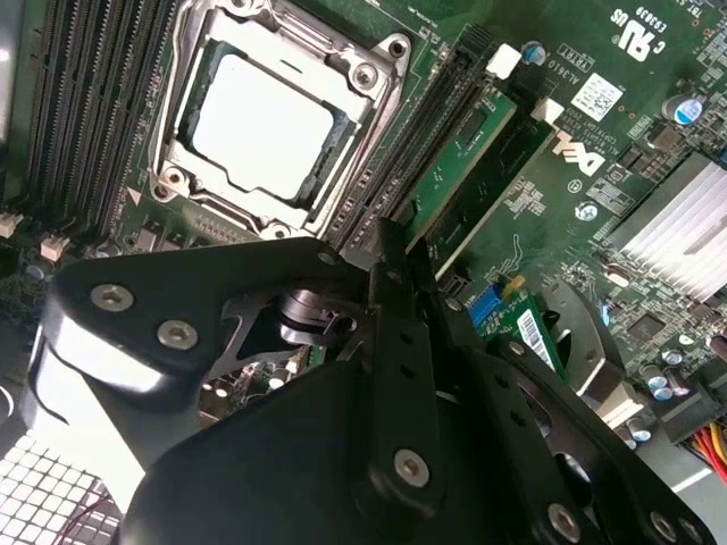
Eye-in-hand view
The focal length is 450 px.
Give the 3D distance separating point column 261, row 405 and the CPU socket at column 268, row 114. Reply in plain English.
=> The direct distance between point column 261, row 405 and the CPU socket at column 268, row 114 works out to 116 mm.
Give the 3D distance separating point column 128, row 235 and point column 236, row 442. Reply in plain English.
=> The direct distance between point column 128, row 235 and point column 236, row 442 works out to 164 mm.
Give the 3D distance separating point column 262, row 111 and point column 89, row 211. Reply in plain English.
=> The direct distance between point column 262, row 111 and point column 89, row 211 works out to 96 mm.
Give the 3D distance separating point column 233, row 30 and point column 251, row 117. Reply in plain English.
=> The direct distance between point column 233, row 30 and point column 251, row 117 works out to 28 mm.
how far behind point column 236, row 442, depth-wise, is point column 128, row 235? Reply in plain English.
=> With point column 236, row 442 set to zero depth, point column 128, row 235 sits at 134 mm.
